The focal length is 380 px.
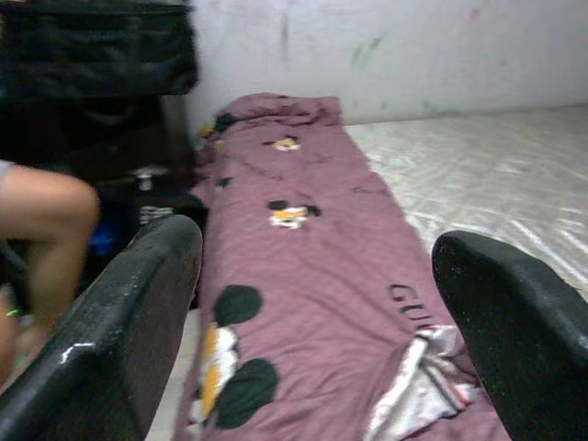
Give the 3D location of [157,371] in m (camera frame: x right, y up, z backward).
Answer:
(-0.027, -0.030, -0.074)

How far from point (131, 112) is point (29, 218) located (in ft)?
1.350

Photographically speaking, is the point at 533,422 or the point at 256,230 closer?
the point at 533,422

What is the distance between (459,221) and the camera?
2.869ft

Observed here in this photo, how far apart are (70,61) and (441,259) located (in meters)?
1.111

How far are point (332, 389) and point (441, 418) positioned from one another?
133 mm

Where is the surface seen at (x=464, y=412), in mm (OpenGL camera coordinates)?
(198, -224, -436)

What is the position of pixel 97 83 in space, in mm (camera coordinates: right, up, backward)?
(-508, 356, -960)

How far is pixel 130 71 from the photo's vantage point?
964mm

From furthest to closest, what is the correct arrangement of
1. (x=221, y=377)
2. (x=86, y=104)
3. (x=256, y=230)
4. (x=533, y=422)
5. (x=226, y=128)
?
(x=226, y=128)
(x=86, y=104)
(x=256, y=230)
(x=221, y=377)
(x=533, y=422)

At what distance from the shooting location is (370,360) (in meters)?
0.522

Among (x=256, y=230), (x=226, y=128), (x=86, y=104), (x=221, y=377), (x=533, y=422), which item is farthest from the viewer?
(x=226, y=128)

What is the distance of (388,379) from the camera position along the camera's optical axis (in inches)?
17.13

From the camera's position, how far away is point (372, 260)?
710 mm

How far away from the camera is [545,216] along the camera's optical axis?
876mm

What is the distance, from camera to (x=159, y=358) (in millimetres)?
75

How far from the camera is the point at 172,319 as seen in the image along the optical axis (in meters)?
0.081

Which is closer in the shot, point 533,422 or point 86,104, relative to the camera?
point 533,422

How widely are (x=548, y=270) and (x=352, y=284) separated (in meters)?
0.599

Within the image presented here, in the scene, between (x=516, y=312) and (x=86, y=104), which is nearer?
(x=516, y=312)

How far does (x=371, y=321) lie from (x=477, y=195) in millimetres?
586

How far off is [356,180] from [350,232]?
0.266 metres

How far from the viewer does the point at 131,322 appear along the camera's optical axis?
61 mm
